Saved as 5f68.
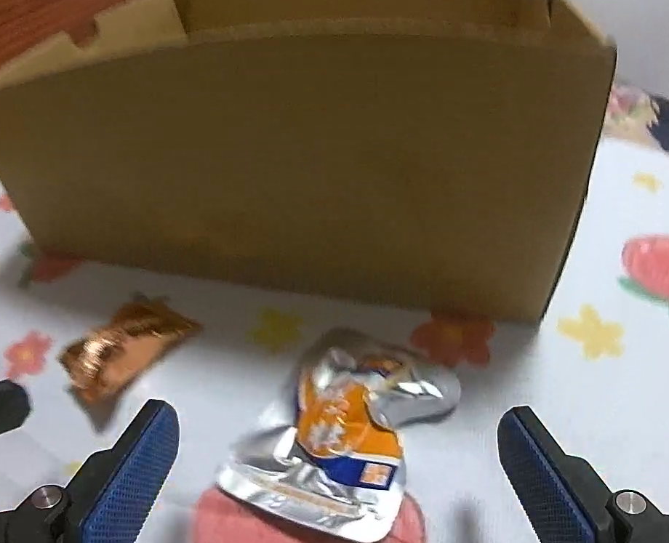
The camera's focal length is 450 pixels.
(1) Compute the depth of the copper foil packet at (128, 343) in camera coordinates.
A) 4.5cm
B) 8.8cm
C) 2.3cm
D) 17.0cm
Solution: D
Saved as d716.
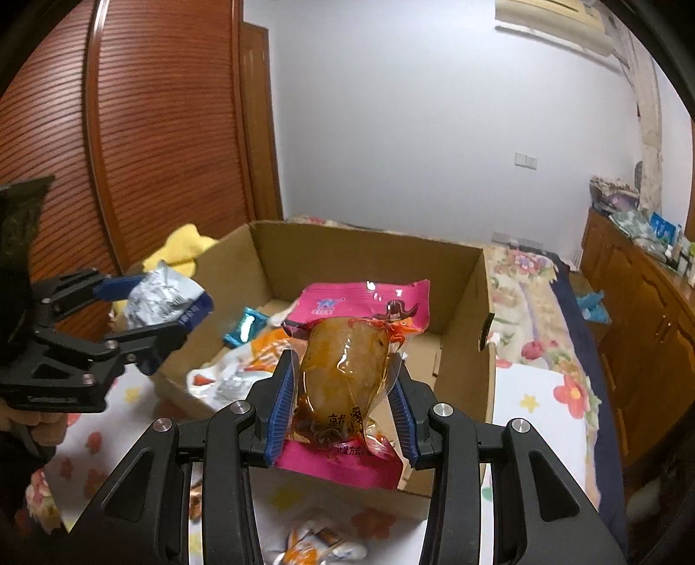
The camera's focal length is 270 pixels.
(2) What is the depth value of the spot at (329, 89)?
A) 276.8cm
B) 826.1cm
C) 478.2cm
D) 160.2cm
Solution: D
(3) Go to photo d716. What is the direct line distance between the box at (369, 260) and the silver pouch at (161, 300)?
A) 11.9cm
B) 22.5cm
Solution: B
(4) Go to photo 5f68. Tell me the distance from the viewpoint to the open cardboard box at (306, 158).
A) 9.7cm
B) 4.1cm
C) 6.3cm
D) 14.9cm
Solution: D
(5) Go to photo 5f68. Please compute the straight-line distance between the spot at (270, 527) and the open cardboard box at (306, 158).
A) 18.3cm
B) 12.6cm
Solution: B
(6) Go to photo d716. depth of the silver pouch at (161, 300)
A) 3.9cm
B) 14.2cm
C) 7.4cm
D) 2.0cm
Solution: B
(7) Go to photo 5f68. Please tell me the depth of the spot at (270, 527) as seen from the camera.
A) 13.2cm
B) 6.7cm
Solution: A
